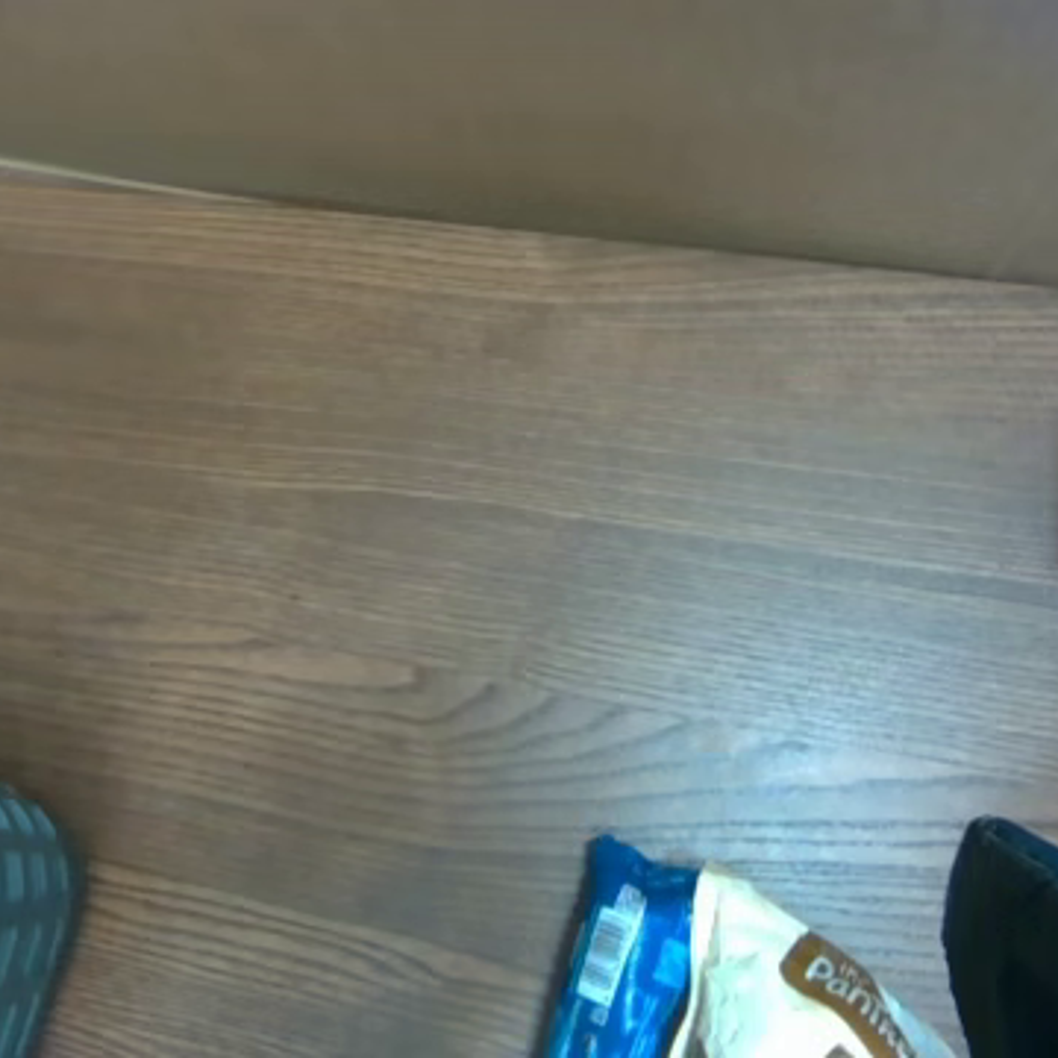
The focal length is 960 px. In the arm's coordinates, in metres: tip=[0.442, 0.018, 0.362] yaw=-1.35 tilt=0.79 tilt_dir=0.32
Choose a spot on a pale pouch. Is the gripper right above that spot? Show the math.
Pale pouch: at (789, 1000)
Spot straight below the gripper: (507, 860)
Offset right in the image ≈ 0.115 m
Offset up in the image ≈ -0.054 m
Image right, in the arm's axes = (cos(yaw), sin(yaw)) = (cos(-1.35), sin(-1.35)) = (0.219, -0.976)
Image up, in the arm's axes = (-sin(yaw), cos(yaw)) = (0.976, 0.219)
Move = offset right × image right + offset up × image up = 0.115 × (0.219, -0.976) + (-0.054) × (0.976, 0.219) = (-0.028, -0.124) m
New position = tip + move = (0.442, 0.018) + (-0.028, -0.124) = (0.414, -0.106) m
Distance to move = √((-0.028)² + (-0.124)²) = 0.127 m
Lined up (within 0.02 m)? 0.127 ≥ 0.02, so no
